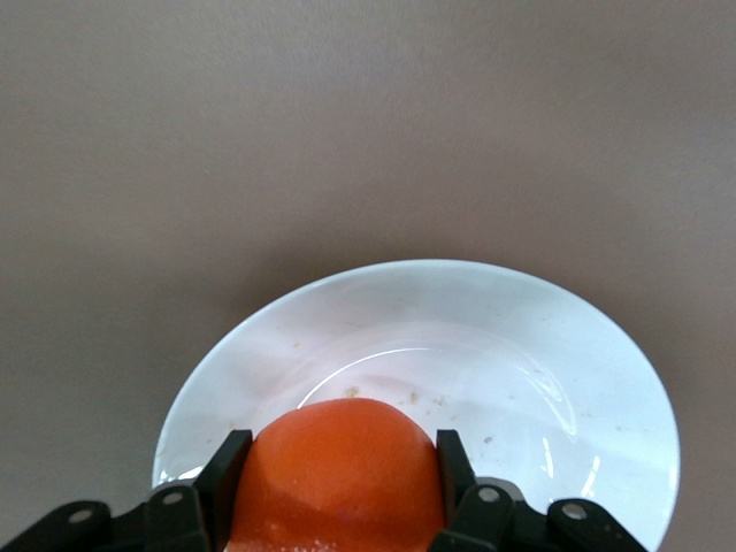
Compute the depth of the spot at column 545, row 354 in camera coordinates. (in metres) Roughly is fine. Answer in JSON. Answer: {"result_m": 0.19}
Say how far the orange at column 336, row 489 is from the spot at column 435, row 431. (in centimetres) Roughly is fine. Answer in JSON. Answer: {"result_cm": 10}
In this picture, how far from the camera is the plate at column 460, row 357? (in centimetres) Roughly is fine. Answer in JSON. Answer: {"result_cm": 20}
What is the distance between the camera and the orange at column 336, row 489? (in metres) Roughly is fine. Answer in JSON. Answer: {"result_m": 0.12}
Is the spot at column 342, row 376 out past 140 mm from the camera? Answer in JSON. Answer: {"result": true}
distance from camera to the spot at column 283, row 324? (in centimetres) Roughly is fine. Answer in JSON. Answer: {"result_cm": 18}
